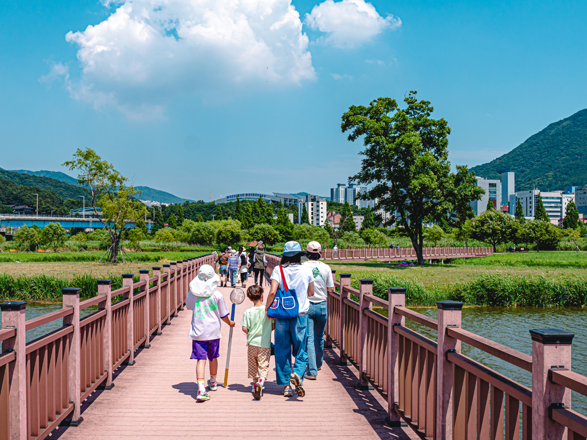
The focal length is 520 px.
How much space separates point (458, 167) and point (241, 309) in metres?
24.9

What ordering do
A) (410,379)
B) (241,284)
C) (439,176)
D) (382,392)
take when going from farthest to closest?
(439,176)
(241,284)
(382,392)
(410,379)

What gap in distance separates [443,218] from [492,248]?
26378 mm

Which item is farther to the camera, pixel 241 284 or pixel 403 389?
pixel 241 284

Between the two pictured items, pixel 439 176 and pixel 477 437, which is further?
pixel 439 176

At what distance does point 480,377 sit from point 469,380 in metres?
0.18

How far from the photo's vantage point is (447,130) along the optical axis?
33557 mm

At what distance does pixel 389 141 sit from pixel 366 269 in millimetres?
8137

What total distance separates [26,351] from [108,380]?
7.41ft

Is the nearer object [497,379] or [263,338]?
[497,379]

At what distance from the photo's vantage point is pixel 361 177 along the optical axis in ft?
113

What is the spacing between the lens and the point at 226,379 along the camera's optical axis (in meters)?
5.59

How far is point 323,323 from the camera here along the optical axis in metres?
5.95

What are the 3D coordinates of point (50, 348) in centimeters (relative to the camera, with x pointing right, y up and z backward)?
(-183, -97, -379)

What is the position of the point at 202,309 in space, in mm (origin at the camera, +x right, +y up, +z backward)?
(-922, -898, -5191)

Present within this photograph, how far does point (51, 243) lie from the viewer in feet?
159

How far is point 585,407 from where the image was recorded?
26.2ft

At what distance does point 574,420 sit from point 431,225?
6299 centimetres

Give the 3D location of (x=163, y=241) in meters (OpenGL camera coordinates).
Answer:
(-14.02, -2.35, -55.50)

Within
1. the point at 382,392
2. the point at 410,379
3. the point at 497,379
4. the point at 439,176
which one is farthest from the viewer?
the point at 439,176

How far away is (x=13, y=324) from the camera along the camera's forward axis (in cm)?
320

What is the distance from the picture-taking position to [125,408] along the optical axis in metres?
4.84

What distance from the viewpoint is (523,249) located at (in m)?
66.6
